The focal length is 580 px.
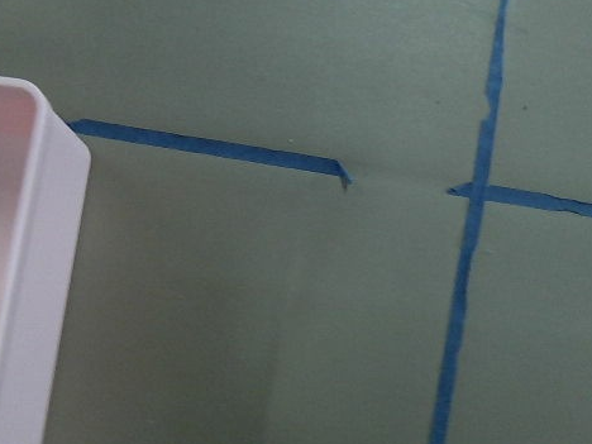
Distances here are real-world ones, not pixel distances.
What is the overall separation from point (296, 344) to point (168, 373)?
8.2cm

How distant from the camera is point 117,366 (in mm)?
363

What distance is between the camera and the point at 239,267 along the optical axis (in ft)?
1.213

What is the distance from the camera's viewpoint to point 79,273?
0.365 m

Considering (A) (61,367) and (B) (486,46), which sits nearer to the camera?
(A) (61,367)

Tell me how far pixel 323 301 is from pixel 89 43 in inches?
8.89

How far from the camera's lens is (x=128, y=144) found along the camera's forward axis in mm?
372

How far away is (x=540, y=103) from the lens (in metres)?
0.383

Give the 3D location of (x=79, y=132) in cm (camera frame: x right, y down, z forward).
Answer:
(-14.0, -5.8, 37.1)

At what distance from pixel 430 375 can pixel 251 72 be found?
22.3 centimetres

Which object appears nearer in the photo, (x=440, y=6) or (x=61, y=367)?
(x=61, y=367)

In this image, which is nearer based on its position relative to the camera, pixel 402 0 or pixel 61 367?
pixel 61 367

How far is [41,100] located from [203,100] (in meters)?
0.126

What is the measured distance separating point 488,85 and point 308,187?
134 mm

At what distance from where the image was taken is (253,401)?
1.198 ft

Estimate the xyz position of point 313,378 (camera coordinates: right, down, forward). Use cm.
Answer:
(1.1, 9.8, 36.7)

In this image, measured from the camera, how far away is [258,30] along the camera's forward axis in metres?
0.380

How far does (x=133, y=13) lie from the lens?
1.239 feet

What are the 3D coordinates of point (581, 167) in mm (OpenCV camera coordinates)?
(181, -35, 381)

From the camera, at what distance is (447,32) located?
38.4 cm

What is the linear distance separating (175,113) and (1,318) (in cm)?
17.1
